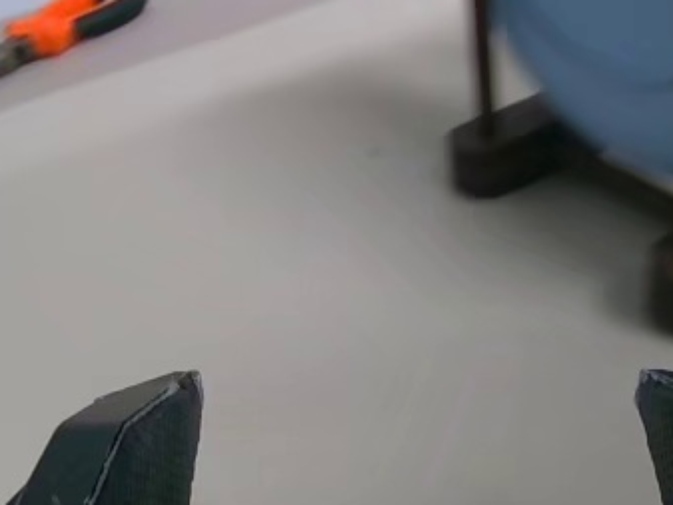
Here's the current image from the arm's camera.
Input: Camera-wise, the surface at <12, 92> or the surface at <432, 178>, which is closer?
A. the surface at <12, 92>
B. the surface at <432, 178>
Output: B
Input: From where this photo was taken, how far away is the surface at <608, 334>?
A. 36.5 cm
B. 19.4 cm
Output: B
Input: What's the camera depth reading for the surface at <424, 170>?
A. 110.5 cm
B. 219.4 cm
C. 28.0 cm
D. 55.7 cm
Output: C
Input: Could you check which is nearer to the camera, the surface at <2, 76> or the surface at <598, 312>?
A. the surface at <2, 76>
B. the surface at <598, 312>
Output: B
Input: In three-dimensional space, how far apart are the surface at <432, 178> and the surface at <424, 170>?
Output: 0.7 cm
